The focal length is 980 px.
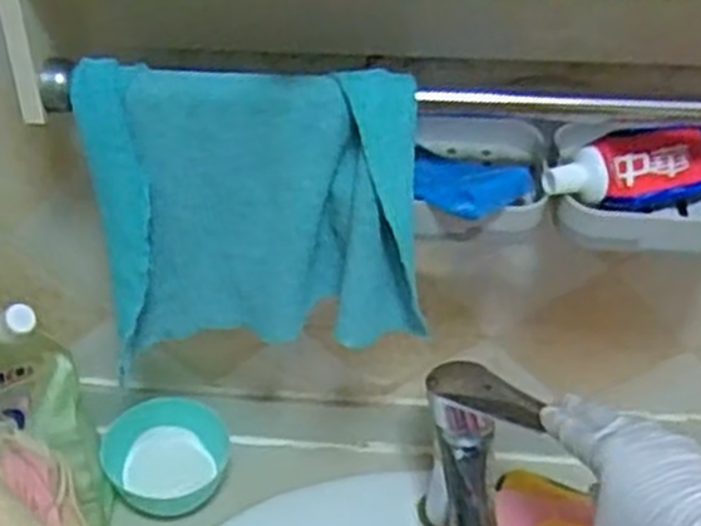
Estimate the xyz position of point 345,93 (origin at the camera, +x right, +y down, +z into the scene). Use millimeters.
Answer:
(-3, -91, 531)

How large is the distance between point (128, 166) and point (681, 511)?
34.3 centimetres

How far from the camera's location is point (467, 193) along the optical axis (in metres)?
0.546

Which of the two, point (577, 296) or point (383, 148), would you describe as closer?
point (383, 148)

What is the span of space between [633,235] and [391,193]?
14.6cm

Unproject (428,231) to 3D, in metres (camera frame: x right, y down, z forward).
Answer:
(0.045, -0.018, 0.580)

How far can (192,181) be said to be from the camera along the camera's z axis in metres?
0.575

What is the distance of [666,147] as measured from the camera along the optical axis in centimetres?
59.5

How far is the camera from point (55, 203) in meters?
0.707

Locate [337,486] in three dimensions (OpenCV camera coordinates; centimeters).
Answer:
(-1.0, 18.2, 79.3)

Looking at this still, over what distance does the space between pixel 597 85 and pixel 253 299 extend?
254 mm

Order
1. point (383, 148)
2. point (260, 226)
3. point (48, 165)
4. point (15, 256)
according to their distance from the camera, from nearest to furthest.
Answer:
point (383, 148), point (260, 226), point (48, 165), point (15, 256)

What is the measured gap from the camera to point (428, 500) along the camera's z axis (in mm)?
780

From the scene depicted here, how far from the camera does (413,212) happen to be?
1.859 feet

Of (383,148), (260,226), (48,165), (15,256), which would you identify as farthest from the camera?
(15,256)

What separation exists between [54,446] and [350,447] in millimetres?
276

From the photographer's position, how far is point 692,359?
785 mm

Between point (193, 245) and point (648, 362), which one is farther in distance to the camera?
point (648, 362)

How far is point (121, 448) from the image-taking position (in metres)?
0.783

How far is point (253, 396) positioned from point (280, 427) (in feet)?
0.125

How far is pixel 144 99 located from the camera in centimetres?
53.8

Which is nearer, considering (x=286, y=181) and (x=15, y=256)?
(x=286, y=181)

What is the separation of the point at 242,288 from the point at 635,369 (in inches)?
13.66
